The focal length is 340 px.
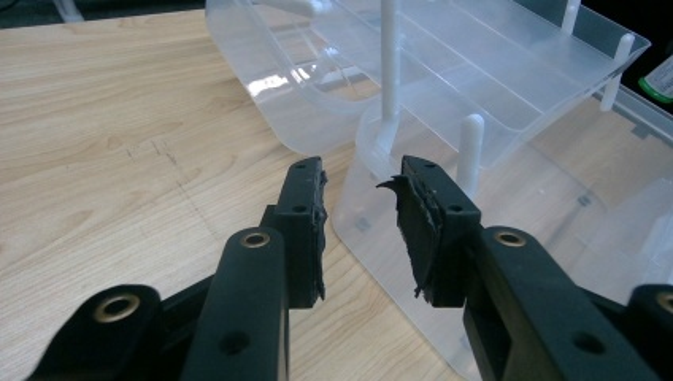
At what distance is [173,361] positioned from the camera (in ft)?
0.205

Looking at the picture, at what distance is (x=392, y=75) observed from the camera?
0.614 ft

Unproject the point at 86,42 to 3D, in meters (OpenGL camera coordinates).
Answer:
(-0.256, 0.152, -0.351)

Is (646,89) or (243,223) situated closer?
(243,223)

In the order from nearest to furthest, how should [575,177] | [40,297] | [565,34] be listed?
[40,297] → [565,34] → [575,177]

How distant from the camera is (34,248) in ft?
0.715

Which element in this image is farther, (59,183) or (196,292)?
(59,183)

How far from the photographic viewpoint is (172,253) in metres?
0.238

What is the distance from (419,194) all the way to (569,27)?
348mm

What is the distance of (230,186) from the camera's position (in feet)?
0.932

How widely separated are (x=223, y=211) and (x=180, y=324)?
209 mm

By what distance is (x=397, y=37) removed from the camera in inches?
6.97

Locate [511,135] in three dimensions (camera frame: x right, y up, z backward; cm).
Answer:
(8.4, 2.5, -16.2)

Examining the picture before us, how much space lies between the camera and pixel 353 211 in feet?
0.979

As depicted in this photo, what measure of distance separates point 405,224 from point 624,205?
437 mm

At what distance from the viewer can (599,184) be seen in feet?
1.375

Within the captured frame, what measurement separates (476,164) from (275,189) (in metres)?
0.172

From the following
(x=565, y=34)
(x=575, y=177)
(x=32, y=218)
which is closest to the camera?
(x=32, y=218)

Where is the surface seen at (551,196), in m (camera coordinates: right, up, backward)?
(0.242, -0.007, -0.381)

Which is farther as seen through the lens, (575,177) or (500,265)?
(575,177)

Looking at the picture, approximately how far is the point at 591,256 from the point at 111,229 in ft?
1.387

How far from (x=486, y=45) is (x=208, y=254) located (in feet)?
0.888

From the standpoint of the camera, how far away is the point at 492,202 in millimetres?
350
